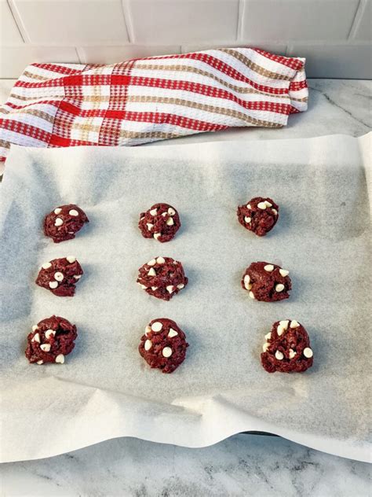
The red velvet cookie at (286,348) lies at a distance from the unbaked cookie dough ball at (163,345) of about 0.10 m.
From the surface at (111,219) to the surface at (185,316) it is 0.13 m.
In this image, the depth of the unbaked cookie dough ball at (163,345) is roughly 0.52 m.
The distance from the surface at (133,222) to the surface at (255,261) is 0.13 m.
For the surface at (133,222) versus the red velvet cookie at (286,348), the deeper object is the surface at (133,222).
